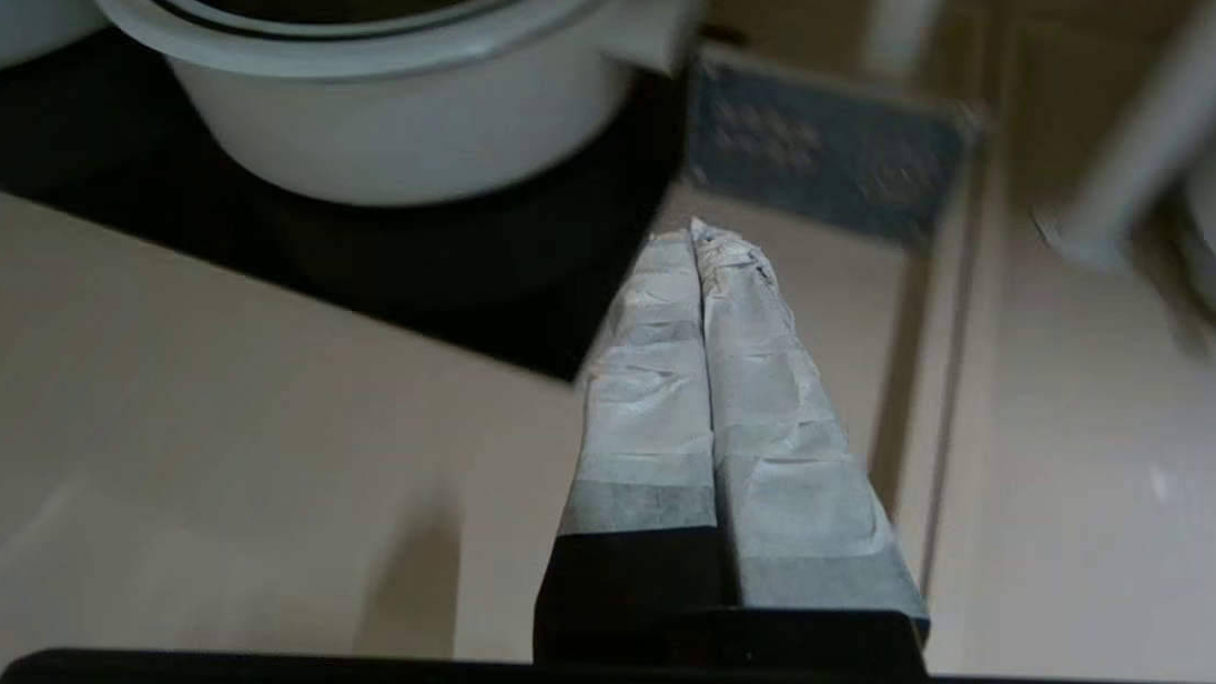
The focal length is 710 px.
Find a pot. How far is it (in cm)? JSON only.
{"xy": [406, 32], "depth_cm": 37.5}
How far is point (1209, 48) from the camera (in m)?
0.31
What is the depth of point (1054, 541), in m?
0.31
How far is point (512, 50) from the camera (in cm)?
38.8
